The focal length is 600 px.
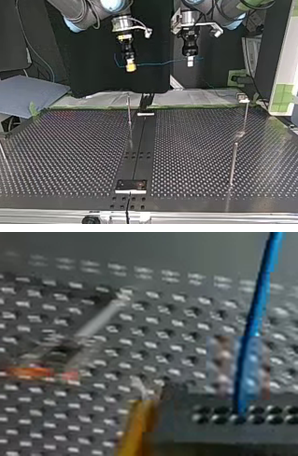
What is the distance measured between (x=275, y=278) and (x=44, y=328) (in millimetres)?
184

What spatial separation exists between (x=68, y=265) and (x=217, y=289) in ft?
0.372

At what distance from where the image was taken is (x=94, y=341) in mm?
485

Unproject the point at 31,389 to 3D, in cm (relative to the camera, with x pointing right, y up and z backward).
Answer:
(-9.4, -3.6, -51.1)

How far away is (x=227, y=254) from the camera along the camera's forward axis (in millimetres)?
445

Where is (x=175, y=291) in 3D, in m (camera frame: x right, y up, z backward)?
(0.020, 0.040, -0.461)

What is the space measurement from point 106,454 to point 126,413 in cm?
4.3

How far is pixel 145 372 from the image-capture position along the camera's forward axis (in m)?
0.487

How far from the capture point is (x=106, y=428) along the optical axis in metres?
0.509

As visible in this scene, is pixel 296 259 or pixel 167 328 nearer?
pixel 296 259

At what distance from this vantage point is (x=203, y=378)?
47.9 centimetres

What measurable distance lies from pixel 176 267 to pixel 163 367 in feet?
0.268

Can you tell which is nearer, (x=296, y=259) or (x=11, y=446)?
(x=296, y=259)

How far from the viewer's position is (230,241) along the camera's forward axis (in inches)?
17.35

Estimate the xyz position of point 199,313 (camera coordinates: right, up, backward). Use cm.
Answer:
(3.8, 2.4, -46.5)

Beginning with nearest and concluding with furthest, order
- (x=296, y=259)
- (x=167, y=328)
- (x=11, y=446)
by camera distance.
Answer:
(x=296, y=259), (x=167, y=328), (x=11, y=446)

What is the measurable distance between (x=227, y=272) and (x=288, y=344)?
7.4 cm

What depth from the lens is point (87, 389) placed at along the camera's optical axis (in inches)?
19.74

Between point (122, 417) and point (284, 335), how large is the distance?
149mm

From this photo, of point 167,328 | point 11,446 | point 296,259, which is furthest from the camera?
point 11,446

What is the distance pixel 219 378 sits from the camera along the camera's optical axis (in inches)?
18.74

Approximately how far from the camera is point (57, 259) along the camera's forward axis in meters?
0.472
